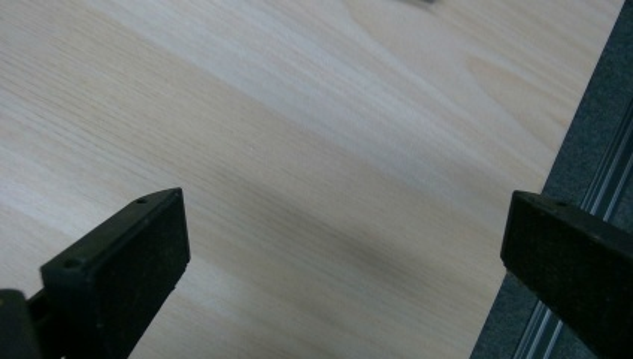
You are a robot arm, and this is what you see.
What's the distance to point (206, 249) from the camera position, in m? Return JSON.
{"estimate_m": 0.128}

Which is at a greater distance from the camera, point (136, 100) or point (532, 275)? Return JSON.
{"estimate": "point (136, 100)"}

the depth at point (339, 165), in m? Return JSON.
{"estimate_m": 0.137}

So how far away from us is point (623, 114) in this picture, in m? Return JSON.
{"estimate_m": 1.050}

